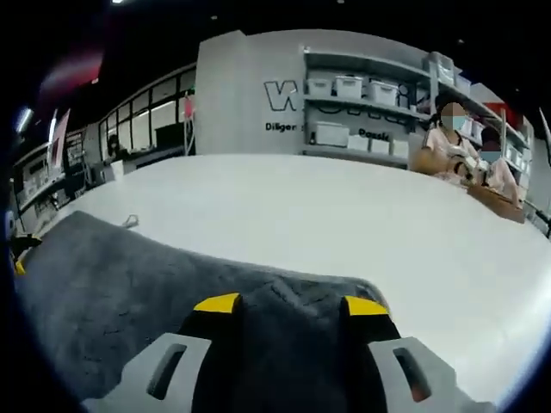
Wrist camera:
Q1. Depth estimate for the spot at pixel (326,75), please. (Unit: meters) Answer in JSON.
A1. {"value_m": 1.85}

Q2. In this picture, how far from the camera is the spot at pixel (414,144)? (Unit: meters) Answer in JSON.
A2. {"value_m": 1.02}

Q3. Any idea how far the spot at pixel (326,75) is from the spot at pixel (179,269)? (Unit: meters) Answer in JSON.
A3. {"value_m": 2.62}

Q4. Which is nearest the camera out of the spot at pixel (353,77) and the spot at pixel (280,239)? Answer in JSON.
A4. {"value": "spot at pixel (280,239)"}

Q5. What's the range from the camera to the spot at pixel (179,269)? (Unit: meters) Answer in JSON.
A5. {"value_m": 0.15}

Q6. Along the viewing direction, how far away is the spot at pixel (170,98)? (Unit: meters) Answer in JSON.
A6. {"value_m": 2.79}

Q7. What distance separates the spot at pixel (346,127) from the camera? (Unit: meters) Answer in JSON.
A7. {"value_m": 1.84}

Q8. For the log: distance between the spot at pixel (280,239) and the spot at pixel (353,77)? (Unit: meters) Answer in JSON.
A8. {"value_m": 1.94}

